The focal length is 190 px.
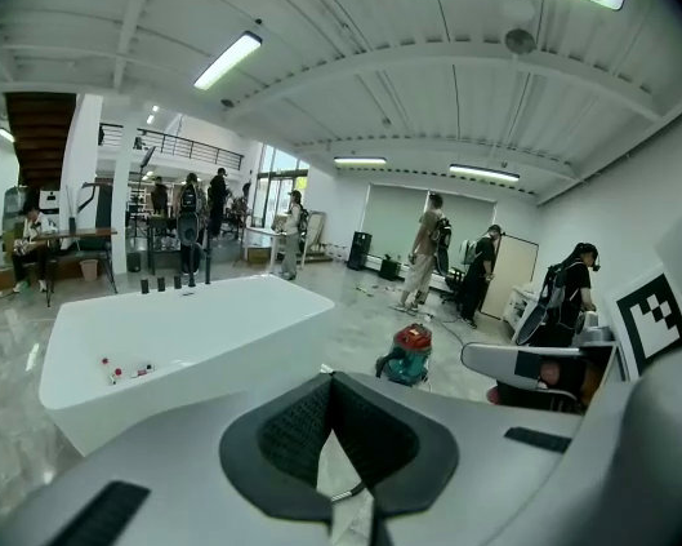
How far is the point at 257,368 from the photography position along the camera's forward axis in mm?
820

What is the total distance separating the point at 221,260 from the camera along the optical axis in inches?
137.23

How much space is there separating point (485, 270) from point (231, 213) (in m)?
5.063

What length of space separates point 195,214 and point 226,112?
1993 millimetres

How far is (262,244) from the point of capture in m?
4.035

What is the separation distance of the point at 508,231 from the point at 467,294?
1.975 meters

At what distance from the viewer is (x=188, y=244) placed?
2461 millimetres

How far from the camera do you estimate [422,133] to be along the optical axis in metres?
2.841

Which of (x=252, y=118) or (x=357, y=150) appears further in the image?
(x=357, y=150)

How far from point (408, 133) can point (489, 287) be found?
349.2cm

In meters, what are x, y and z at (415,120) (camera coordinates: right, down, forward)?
(1.170, -2.351, 2.505)

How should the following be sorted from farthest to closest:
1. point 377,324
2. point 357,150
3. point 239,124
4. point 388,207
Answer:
1. point 388,207
2. point 357,150
3. point 239,124
4. point 377,324

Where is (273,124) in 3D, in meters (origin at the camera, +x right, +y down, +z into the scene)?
(-1.271, -2.907, 3.173)

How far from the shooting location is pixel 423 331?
1.469 metres

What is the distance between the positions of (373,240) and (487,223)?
2.919 metres

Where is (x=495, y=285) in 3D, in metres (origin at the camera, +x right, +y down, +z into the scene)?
(3.352, 0.259, 3.640)

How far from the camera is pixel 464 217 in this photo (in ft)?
13.700

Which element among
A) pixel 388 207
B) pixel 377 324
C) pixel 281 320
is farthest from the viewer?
pixel 388 207

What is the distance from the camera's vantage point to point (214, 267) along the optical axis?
10.305ft

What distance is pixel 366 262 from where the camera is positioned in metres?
5.390

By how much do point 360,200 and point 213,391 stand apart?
17.873 ft

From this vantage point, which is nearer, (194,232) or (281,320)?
(281,320)

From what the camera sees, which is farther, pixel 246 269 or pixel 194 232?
pixel 246 269
